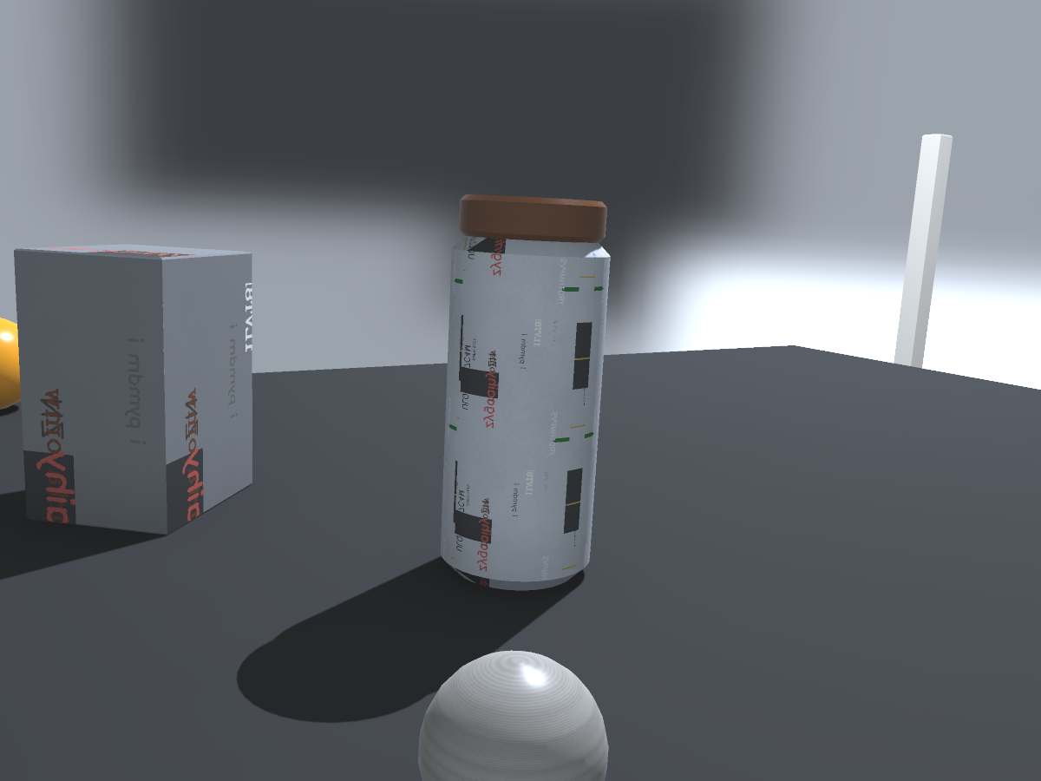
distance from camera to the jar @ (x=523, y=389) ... 33.5 cm.
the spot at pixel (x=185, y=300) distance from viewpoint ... 39.2 cm.
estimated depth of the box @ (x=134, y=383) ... 38.4 cm.
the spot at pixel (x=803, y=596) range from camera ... 36.4 cm.
